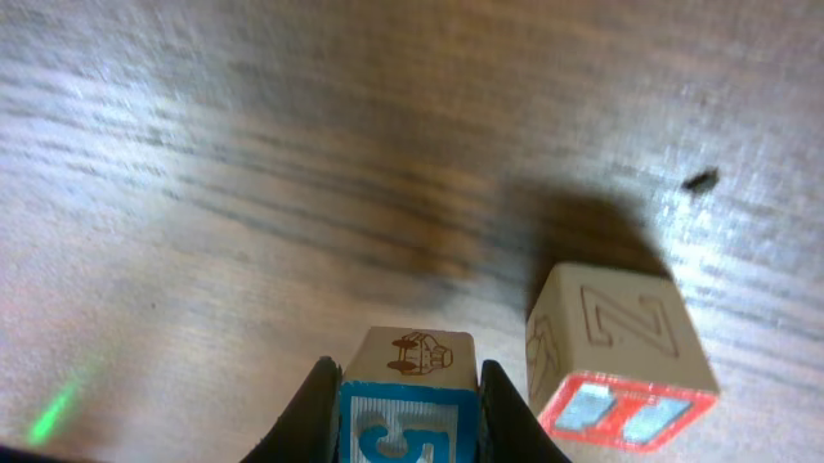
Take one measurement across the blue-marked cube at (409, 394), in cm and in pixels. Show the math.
Actual size ≈ 2.7 cm
Endpoints: (337, 394), (478, 394)
Apparent size = 478 - 337 = 141 px
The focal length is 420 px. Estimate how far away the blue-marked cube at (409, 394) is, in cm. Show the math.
Depth = focal length · actual size / apparent size = 420 · 2.7 / 141 = 8.0 cm
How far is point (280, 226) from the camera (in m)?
0.110
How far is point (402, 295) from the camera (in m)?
0.121
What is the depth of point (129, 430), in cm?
24.6
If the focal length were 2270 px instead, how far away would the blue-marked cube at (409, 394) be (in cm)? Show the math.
Depth = focal length · actual size / apparent size = 2270 · 2.7 / 141 = 43.5 cm
